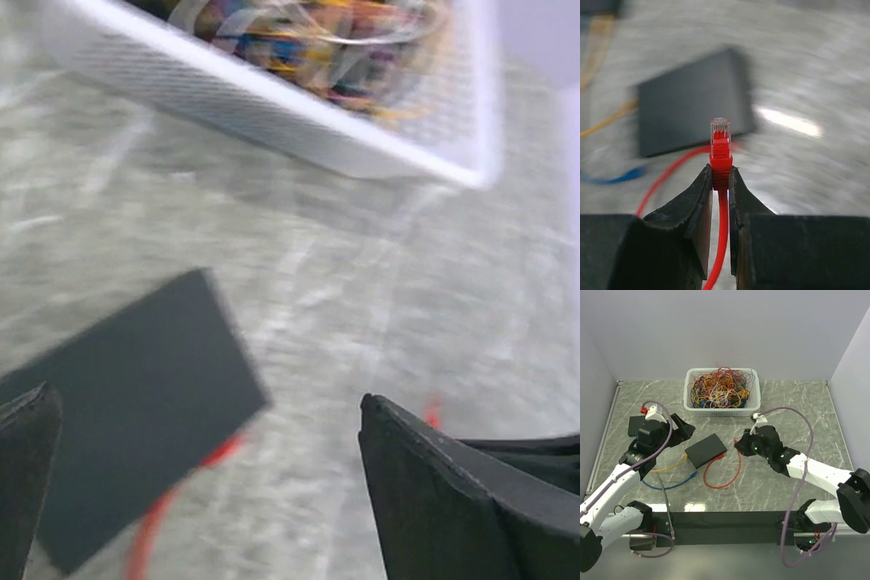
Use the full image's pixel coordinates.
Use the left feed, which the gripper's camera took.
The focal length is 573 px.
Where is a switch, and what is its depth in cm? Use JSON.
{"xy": [131, 406], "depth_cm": 30.6}
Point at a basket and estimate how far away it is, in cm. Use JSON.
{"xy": [350, 128], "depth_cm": 31.8}
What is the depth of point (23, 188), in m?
0.309
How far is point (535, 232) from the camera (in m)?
0.679
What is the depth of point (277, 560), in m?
0.386
